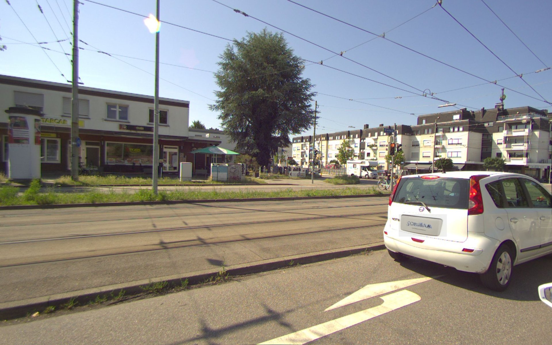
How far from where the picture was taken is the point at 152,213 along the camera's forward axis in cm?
793

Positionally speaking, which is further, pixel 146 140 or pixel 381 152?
pixel 381 152

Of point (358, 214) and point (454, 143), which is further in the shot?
point (454, 143)

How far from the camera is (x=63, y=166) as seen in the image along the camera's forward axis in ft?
79.0

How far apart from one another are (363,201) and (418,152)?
6677 centimetres

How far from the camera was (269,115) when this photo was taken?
39.5 metres

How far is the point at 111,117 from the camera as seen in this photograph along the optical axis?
24022 mm

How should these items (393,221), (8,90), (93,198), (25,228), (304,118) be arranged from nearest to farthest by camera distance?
(393,221), (25,228), (93,198), (8,90), (304,118)

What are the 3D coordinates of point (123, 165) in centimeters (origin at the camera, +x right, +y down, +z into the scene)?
(-1436, -81, 2633)

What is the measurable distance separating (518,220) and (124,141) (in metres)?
28.6

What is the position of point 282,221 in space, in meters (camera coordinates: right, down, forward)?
(0.11, 1.22, 7.67)

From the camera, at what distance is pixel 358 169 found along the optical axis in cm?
4641

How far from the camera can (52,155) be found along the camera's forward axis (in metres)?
24.0

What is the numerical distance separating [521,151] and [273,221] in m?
69.7

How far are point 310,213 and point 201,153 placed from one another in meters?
24.4

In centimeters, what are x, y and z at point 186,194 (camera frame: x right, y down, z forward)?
(-346, 71, 1073)

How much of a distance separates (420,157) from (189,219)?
73.6 metres

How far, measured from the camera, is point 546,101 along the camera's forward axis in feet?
51.7

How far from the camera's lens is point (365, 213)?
925 centimetres

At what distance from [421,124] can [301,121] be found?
4800 cm

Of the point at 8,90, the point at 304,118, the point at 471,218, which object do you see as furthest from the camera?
the point at 304,118

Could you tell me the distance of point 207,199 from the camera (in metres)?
10.7

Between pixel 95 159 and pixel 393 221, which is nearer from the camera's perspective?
pixel 393 221
